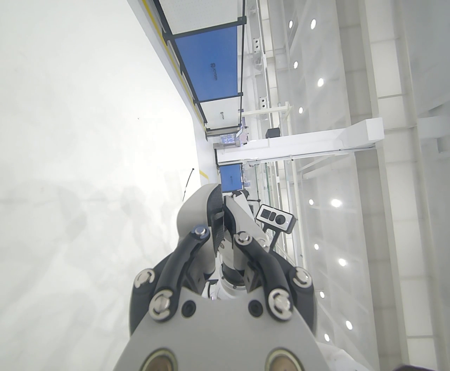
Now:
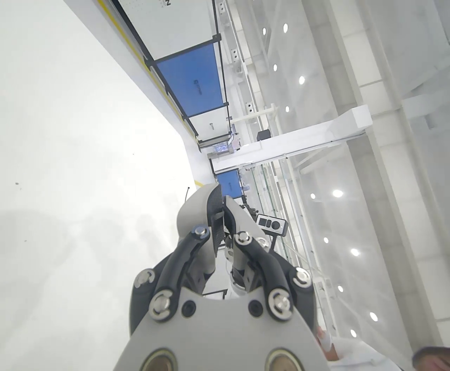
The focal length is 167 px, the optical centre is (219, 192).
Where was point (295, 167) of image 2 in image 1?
[299, 170]
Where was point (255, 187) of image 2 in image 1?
[255, 184]
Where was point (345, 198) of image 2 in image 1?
[342, 209]
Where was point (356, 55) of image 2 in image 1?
[380, 65]
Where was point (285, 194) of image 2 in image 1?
[284, 196]
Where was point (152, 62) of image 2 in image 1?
[170, 36]
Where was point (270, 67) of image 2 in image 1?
[291, 63]
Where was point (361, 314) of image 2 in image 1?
[337, 321]
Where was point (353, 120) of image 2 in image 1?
[365, 131]
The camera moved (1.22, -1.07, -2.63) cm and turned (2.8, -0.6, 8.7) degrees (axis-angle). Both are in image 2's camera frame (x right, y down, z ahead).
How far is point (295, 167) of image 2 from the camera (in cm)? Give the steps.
Match in image 1: (299, 170)
Lens distortion: small
Corrected for the turn = (299, 170) rotated by (-2.8, 0.6, -8.7) degrees = (297, 166)
Disparity in x = 297 - 295 = 2 px, too small to triangulate
Depth: about 404.9 cm
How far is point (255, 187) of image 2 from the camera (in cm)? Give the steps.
Match in image 1: (255, 184)
Lens distortion: small
Corrected for the turn = (255, 184) rotated by (-2.8, 0.6, -8.7) degrees = (256, 187)
Disparity in x = 256 - 255 = 1 px, too small to triangulate
Depth: about 466.1 cm
